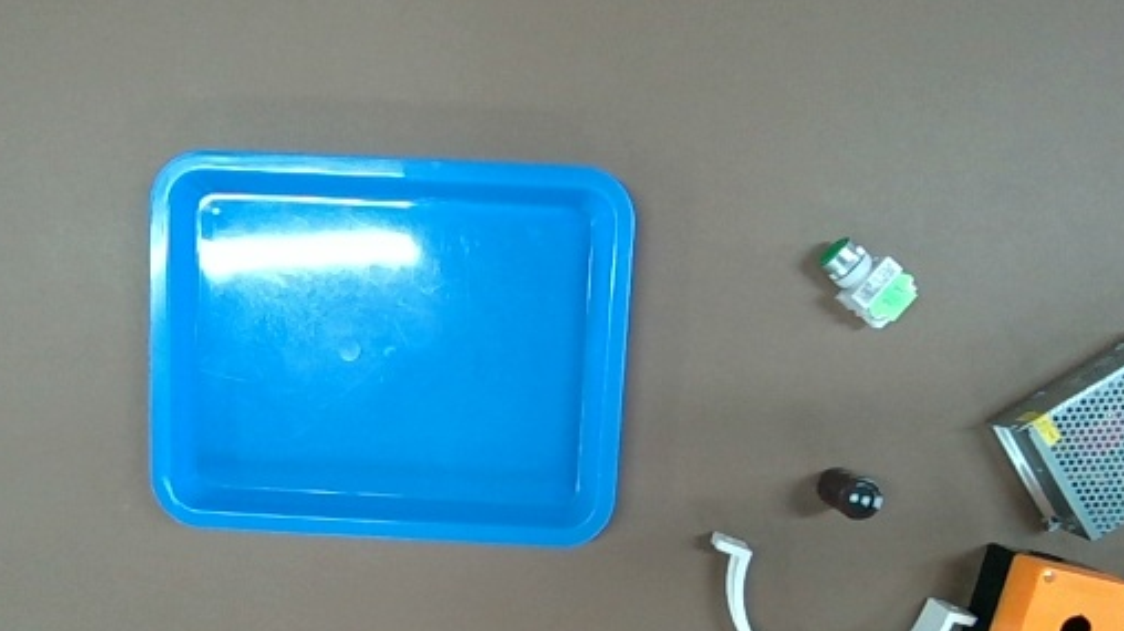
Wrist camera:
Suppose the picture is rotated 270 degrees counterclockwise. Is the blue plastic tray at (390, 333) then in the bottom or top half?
top
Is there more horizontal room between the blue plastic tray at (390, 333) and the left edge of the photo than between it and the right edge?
no
